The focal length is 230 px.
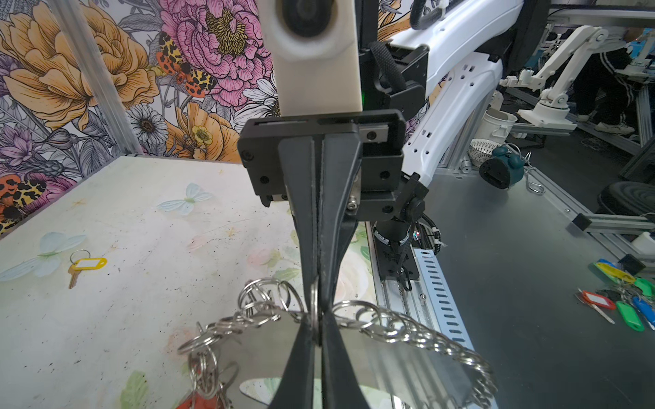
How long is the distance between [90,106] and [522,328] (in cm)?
106.7

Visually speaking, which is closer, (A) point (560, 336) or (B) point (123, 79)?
(A) point (560, 336)

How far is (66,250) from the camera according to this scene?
42.6 centimetres

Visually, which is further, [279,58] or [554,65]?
[554,65]

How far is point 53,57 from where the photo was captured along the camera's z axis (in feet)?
1.759

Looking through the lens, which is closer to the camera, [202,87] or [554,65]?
[202,87]

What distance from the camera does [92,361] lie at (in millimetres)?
299

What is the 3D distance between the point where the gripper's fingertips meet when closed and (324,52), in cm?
11.1

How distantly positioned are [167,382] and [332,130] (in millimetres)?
355

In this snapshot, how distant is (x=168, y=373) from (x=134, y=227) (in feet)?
0.999

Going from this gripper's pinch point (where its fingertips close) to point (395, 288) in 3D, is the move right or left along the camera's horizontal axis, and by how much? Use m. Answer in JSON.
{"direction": "right", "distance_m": 0.133}

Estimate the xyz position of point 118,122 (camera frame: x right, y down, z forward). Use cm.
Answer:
(-60.7, -21.0, 69.6)

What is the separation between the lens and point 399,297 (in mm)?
389

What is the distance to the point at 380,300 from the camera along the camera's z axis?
0.381m

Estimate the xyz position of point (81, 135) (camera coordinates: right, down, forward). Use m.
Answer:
(-0.633, -0.151, 0.611)

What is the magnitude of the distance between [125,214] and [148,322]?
273mm

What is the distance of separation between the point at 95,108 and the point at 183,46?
0.314 meters

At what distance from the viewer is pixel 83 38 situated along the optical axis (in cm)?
57.2

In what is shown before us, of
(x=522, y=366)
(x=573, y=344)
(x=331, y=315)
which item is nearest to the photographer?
(x=331, y=315)

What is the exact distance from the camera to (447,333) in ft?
1.134

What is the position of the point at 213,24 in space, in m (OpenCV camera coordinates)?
(-0.255, -0.389, 0.556)

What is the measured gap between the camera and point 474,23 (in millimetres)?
271

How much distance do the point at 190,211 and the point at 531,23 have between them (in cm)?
65.3

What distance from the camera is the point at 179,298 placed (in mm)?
367

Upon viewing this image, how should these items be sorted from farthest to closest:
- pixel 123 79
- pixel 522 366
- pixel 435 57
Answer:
pixel 123 79 > pixel 522 366 > pixel 435 57

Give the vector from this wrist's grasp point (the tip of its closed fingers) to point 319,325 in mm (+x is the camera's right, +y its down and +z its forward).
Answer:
(1, -6, -9)

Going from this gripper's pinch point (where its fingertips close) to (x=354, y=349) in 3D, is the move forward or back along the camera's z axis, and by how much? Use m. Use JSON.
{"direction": "forward", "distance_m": 0.017}
